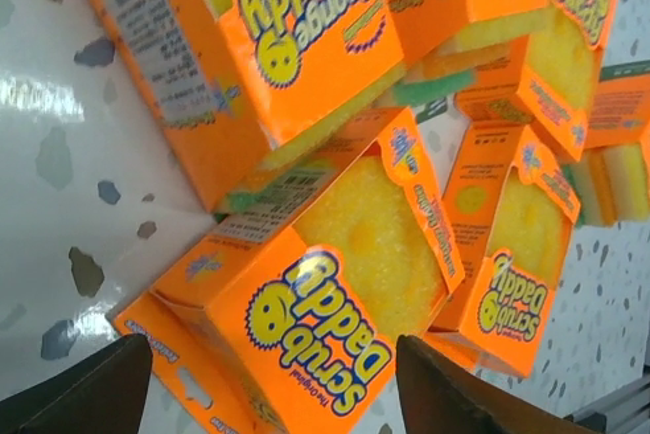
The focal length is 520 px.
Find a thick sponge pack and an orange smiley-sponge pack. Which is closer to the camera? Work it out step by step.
Thick sponge pack: pixel (362, 217), depth ≈ 21.9 cm
Orange smiley-sponge pack: pixel (283, 312), depth ≈ 19.6 cm
Depths: 19.6 < 21.9
Closer to the camera: orange smiley-sponge pack
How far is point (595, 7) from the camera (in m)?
0.34
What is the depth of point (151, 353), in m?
0.15
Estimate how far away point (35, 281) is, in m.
0.18
